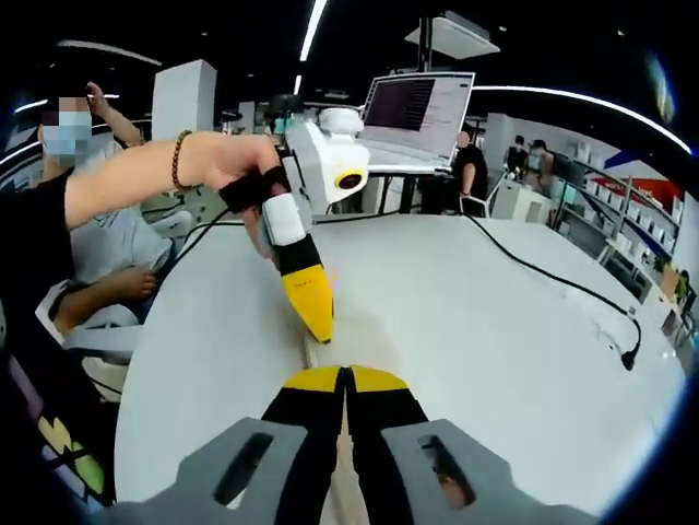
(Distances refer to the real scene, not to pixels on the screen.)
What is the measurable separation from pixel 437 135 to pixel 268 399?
1.721ft

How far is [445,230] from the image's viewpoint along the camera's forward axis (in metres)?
0.439

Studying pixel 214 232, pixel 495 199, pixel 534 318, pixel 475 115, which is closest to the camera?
pixel 534 318

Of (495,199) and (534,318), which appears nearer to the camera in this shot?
(534,318)

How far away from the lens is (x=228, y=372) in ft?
0.482

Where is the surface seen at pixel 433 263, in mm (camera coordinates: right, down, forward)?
(126, 1, 321)

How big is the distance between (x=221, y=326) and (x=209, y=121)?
5.182 m

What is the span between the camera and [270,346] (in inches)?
6.93

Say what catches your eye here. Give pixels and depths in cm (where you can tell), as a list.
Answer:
- case (310, 352)
- black cable (557, 279)
- laptop (421, 109): 43.9 cm

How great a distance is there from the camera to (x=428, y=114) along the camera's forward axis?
1.388 feet

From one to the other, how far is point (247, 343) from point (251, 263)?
0.130 m

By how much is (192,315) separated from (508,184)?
3366 mm

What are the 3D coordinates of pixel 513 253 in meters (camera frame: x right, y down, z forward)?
(0.351, -0.019, 0.393)

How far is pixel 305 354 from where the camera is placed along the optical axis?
0.173 meters

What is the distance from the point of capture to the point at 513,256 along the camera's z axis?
364 millimetres

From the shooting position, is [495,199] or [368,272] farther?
[495,199]

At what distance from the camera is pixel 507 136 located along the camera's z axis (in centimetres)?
370.8

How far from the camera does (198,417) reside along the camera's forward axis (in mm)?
108
